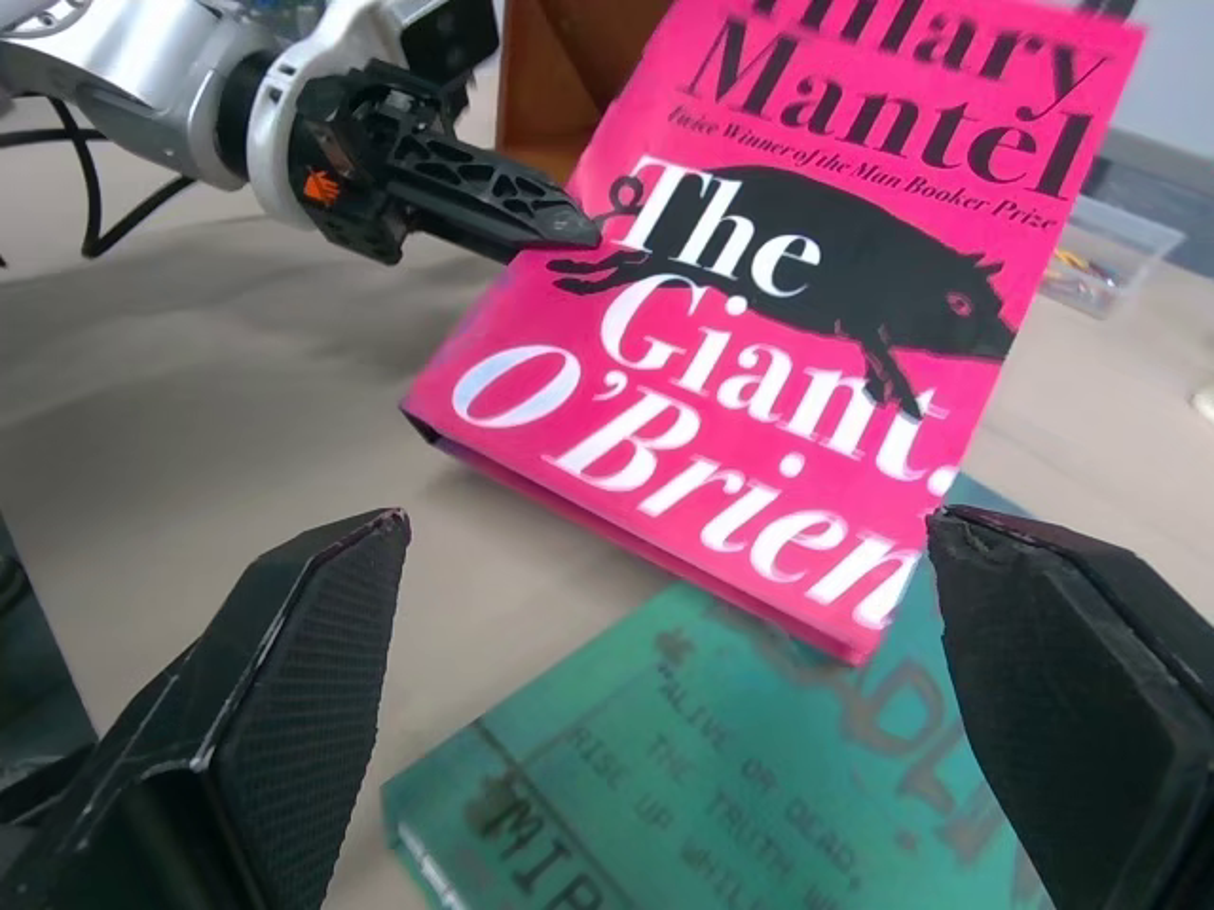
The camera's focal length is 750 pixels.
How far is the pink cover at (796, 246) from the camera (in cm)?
24.8
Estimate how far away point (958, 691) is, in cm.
9.1
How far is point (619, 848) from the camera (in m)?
0.174
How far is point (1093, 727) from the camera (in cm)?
6.5
